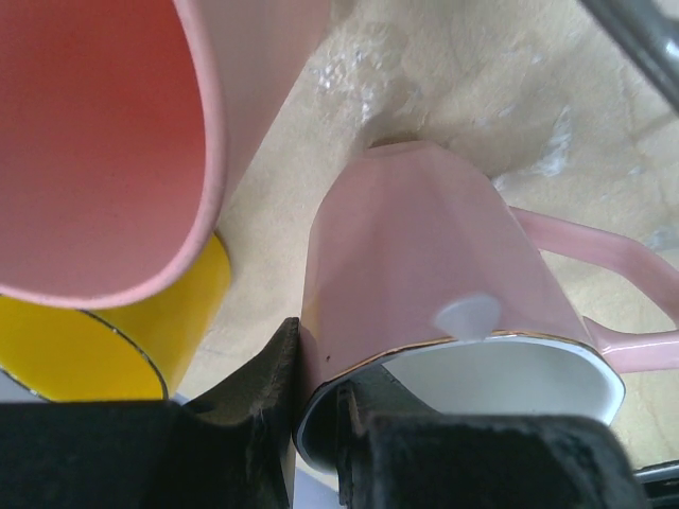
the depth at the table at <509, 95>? About 0.162 m
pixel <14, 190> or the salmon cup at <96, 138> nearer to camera Pixel <14, 190>
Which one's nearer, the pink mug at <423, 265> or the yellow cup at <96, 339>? The pink mug
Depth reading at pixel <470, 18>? About 0.149 m
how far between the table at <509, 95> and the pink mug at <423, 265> About 0.101 m
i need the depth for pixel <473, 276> About 0.096 m
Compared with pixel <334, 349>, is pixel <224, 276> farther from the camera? Yes
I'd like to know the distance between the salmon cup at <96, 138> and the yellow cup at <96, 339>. About 0.153 m
